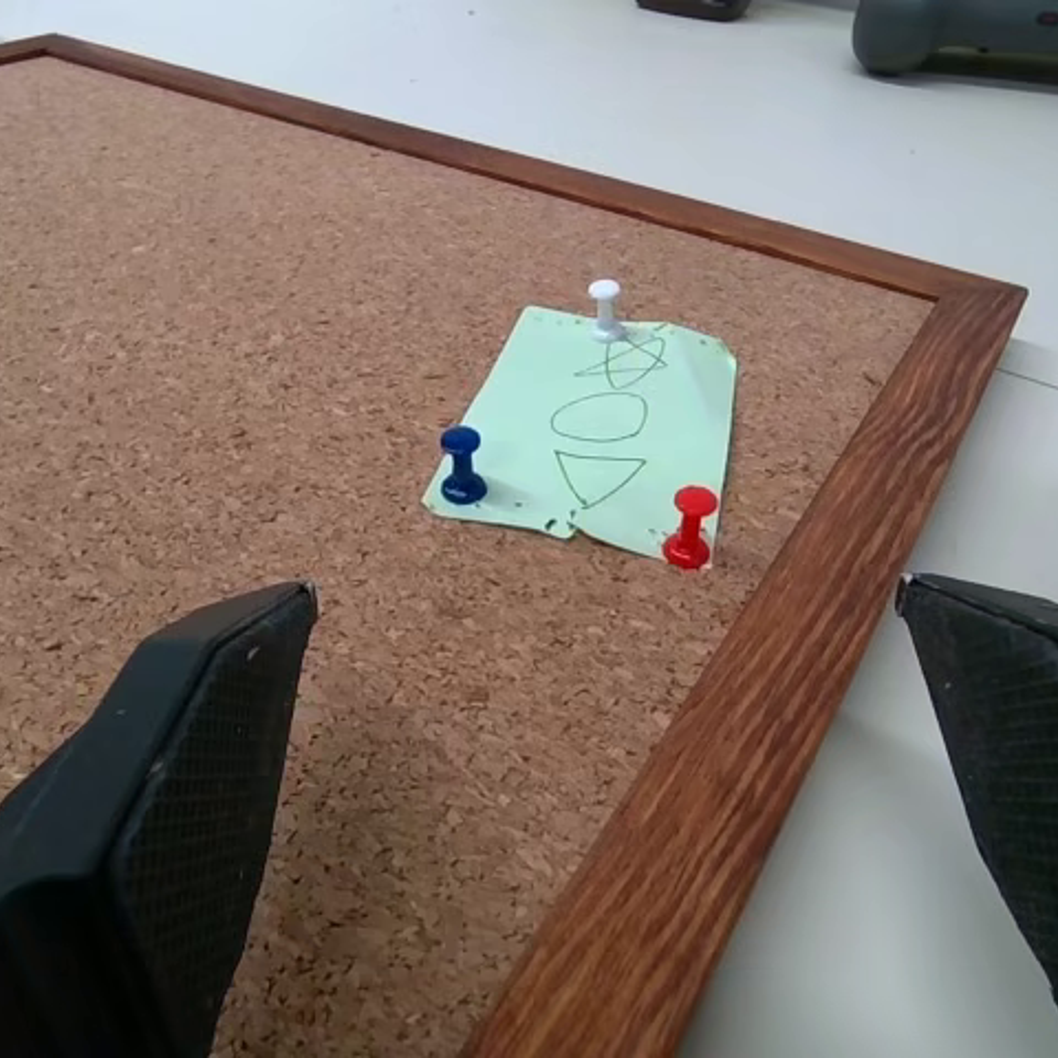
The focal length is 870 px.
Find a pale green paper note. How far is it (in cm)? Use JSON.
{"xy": [596, 424], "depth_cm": 16.5}
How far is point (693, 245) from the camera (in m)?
0.231
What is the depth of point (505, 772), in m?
0.110
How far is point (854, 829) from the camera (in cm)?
11.7
